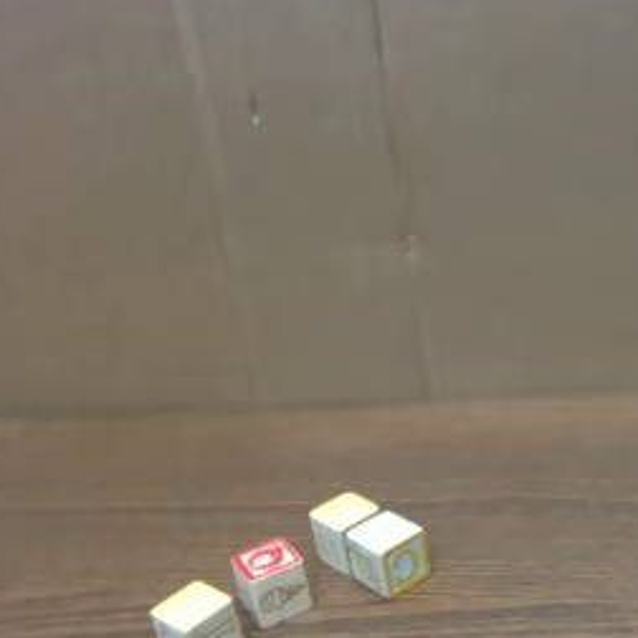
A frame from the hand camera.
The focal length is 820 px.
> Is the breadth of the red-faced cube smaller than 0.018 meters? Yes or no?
no
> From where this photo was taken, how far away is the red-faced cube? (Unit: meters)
roughly 0.414 meters
